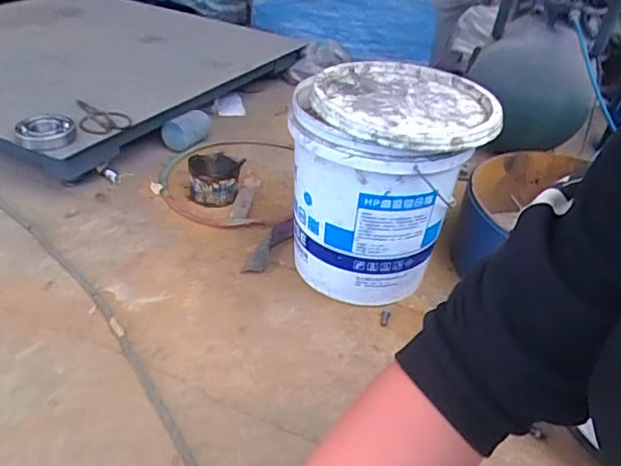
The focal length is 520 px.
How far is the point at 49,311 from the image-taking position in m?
0.814

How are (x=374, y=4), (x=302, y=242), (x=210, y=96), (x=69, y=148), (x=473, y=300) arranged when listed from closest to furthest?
(x=473, y=300), (x=302, y=242), (x=69, y=148), (x=210, y=96), (x=374, y=4)

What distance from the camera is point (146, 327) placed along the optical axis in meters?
0.793

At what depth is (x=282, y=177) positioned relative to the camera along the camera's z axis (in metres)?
1.191

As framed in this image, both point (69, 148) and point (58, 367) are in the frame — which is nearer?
point (58, 367)

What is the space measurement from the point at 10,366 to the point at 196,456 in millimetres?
304

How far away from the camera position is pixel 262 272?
0.921m

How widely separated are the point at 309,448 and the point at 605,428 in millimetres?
453

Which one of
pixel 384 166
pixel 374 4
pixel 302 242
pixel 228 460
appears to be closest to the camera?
pixel 228 460

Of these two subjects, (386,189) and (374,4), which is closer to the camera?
(386,189)

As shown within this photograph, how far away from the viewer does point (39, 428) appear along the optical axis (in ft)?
2.150

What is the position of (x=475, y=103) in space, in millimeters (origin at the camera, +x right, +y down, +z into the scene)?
(256, -200, 812)

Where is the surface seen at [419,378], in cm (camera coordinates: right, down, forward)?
(8.0, 10.6, 38.4)

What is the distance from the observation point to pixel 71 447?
0.638m

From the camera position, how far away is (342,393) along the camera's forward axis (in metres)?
0.732

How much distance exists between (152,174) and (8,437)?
62.8cm

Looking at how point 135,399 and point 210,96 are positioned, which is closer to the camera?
point 135,399

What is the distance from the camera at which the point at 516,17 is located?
4.288 ft

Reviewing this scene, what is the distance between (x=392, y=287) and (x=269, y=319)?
209mm

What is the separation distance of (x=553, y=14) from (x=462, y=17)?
0.815m

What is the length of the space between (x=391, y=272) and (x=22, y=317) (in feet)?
1.893

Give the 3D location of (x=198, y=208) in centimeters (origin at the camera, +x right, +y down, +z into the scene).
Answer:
(-22.4, -5.0, 104.7)

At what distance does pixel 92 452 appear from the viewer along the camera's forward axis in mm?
634
